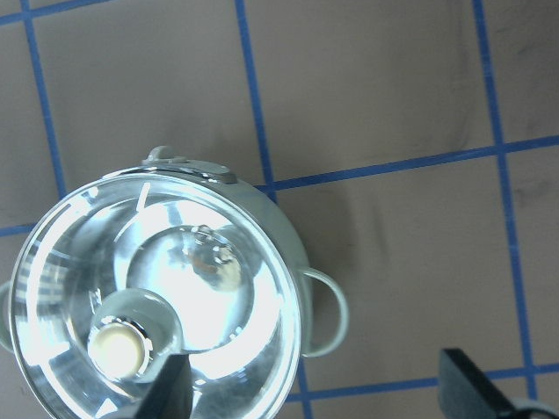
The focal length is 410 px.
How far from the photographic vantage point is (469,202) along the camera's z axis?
427 mm

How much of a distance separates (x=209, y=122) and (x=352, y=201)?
179 millimetres

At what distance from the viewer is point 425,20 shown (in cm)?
41.5

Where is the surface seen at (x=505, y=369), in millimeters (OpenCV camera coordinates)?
(246, 174, 437)

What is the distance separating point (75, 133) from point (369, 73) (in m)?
0.335

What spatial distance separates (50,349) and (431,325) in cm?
37.6

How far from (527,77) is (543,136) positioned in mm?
63

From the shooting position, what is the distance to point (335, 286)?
32.2 cm

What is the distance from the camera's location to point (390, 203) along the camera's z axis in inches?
17.13

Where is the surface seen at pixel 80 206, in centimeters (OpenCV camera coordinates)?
(-16.3, -0.2, 33.4)

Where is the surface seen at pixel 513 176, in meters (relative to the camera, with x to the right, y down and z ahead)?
(0.245, -0.035, 0.420)

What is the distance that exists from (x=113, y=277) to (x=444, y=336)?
35.5cm

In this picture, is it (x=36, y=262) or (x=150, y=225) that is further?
(x=150, y=225)

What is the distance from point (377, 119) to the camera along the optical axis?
42.9 cm

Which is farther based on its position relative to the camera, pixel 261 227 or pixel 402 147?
pixel 402 147

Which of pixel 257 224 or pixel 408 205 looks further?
pixel 408 205

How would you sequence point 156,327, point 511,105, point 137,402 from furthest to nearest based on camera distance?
point 511,105
point 137,402
point 156,327

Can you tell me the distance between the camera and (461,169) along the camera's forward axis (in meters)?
0.425

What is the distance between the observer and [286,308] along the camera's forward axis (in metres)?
0.317

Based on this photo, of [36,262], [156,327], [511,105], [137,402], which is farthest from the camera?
[511,105]

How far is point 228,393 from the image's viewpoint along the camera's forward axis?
14.24 inches

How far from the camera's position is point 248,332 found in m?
0.396

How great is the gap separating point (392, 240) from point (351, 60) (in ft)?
0.646
